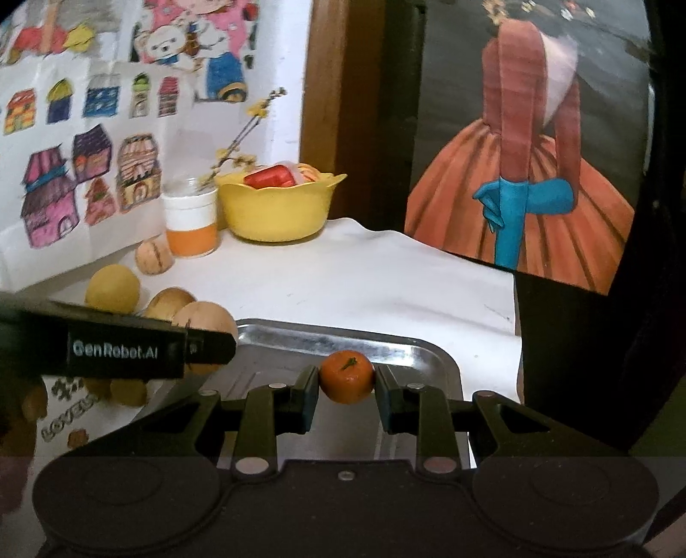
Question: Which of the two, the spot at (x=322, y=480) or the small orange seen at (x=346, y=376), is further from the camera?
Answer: Farther: the small orange seen at (x=346, y=376)

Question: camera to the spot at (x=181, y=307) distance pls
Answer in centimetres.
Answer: The depth is 22.6 centimetres.

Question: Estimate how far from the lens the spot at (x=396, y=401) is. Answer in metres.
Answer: It's 0.102 metres away.

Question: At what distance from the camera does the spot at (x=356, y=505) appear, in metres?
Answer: Around 0.045 metres.

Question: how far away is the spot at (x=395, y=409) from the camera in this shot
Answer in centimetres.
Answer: The depth is 9.9 centimetres.

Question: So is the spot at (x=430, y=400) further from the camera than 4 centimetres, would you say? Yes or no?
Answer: yes

